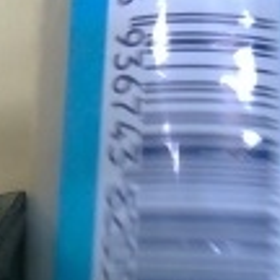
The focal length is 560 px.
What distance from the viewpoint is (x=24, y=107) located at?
8.30 inches

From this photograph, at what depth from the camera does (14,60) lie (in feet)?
0.677

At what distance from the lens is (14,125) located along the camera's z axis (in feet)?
0.695

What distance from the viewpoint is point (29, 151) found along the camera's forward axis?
215 millimetres

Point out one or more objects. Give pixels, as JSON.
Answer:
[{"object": "tube", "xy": [214, 205]}]
